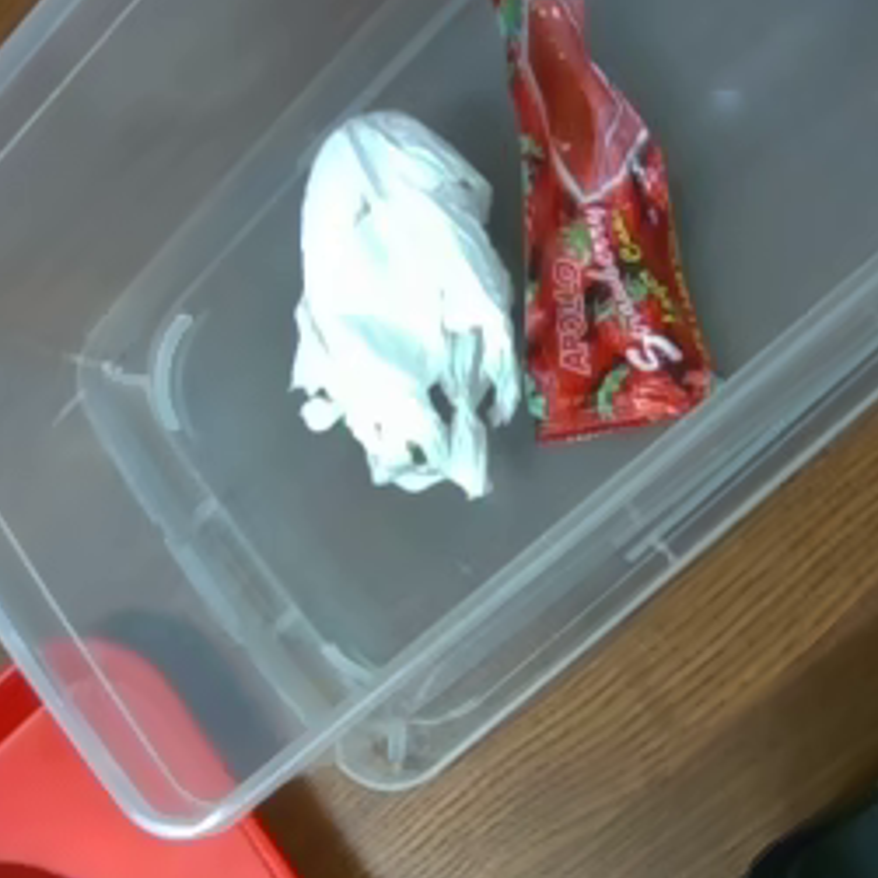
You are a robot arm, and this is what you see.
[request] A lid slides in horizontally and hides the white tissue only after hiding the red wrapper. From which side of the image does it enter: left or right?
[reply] right
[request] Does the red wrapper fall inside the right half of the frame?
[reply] yes
